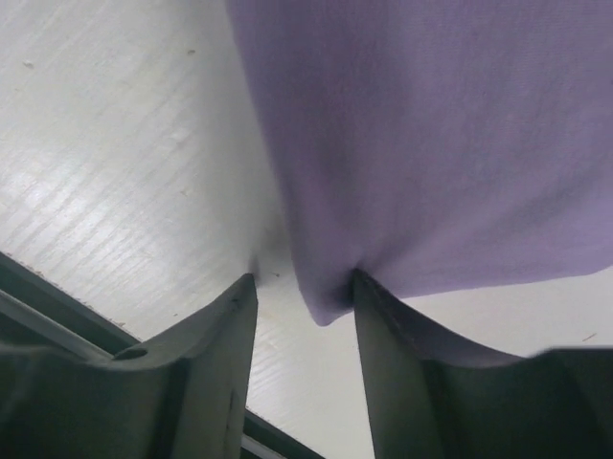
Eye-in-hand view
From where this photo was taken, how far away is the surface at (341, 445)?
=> 9.1 in
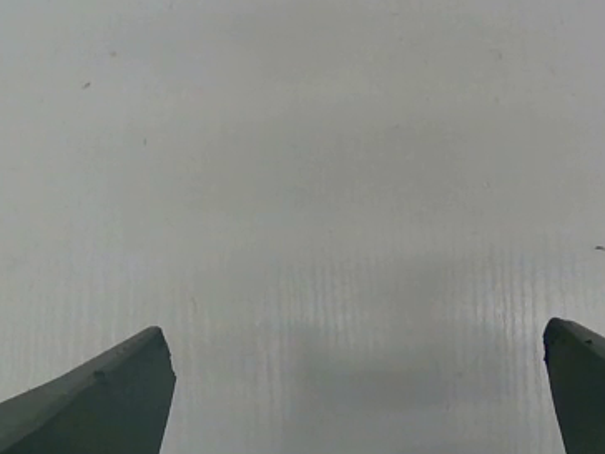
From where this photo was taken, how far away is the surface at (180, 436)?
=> 9.6 in
